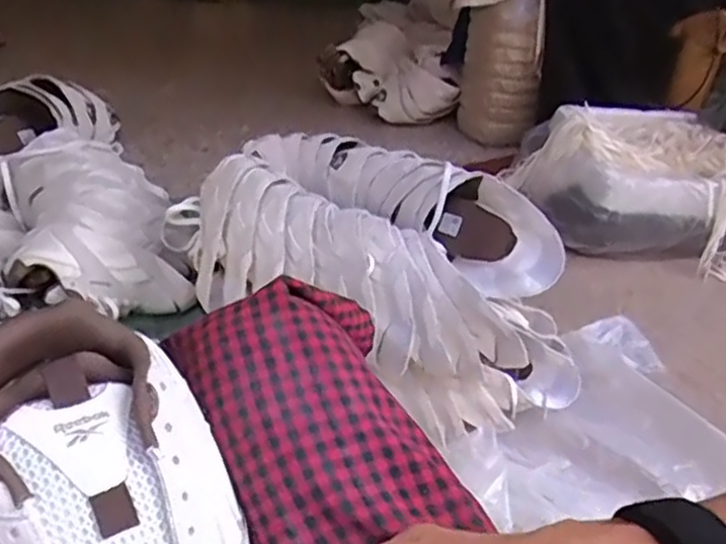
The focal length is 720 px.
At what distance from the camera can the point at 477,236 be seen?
3.053ft

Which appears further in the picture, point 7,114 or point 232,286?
point 7,114

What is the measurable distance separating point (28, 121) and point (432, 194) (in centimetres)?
79.5

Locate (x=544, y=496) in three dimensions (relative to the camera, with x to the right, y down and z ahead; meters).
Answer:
(0.214, 0.266, 0.845)

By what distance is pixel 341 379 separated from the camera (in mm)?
374

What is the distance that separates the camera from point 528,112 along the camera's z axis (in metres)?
1.501

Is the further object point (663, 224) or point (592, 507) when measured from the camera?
point (663, 224)

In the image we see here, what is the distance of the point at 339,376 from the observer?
0.375m

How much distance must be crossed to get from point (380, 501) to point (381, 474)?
15 mm

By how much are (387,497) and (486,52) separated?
4.178 feet

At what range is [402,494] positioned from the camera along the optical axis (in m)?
0.350

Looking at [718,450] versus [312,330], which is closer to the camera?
[312,330]

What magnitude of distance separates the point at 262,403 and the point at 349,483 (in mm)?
59

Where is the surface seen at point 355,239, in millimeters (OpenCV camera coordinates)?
(-8, -37, 816)

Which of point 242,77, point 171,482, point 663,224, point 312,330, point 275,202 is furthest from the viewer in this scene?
point 242,77

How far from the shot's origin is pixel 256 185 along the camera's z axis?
855 mm

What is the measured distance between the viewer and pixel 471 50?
4.917 ft

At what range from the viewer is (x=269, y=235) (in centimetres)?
81.5

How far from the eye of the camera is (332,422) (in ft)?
1.177

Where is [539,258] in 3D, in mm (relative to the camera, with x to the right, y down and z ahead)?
(224, -17, 909)

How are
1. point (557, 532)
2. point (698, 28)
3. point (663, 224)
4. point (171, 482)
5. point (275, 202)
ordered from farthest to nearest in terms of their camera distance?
point (698, 28)
point (663, 224)
point (275, 202)
point (171, 482)
point (557, 532)

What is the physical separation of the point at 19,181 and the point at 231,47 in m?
0.884

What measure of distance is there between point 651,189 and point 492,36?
0.492 metres
